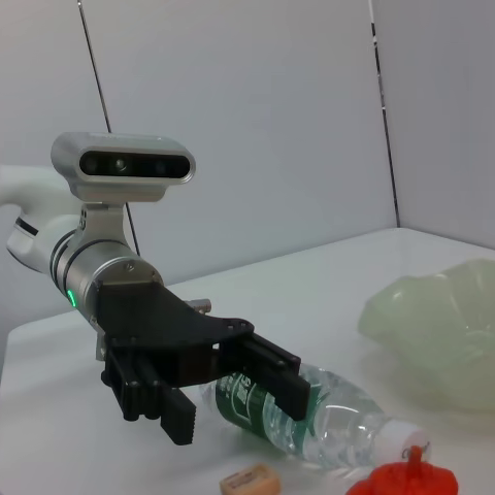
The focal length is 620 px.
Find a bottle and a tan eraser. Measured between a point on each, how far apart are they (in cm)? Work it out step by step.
Bottle: pixel (344, 432), depth ≈ 38.2 cm
Tan eraser: pixel (264, 479), depth ≈ 39.0 cm
Gap across the image ≈ 5.7 cm
Depth gap = 39.0 - 38.2 = 0.8 cm
Distance = sqrt(gap across the image^2 + depth gap^2) = sqrt(5.7^2 + 0.8^2) = 5.8 cm
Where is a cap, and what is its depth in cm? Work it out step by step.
Position in the image: (397, 435)
Edges: (374, 444), (428, 437)
Span in the image = sqrt((428 - 374)^2 + (444 - 437)^2) = 54 px
Actual span ≈ 3.0 cm
Depth = focal length * actual span / span in the image = 620 * 3.0 / 54 = 34.4 cm
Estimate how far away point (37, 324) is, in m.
0.838
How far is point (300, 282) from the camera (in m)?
0.799
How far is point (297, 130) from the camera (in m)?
0.910
